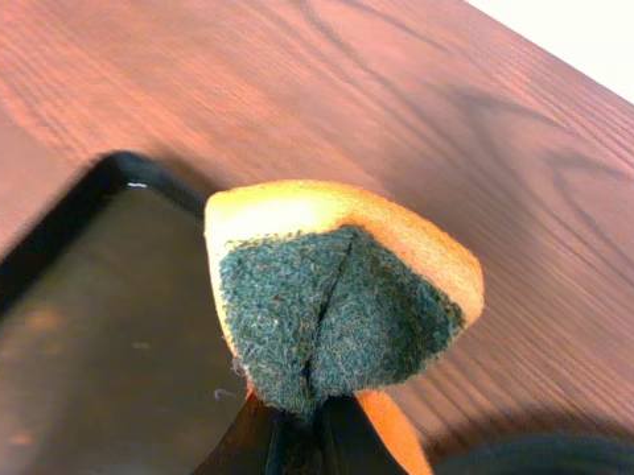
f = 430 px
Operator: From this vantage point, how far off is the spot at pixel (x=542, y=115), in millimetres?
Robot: 368 mm
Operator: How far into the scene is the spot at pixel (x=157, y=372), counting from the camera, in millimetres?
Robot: 275 mm
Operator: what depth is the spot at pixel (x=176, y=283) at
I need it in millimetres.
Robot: 295 mm
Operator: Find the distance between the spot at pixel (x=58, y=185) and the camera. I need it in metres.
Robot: 0.317 m
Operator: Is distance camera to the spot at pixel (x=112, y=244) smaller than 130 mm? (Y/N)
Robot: N
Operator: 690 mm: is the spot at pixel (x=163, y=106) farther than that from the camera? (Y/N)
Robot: N
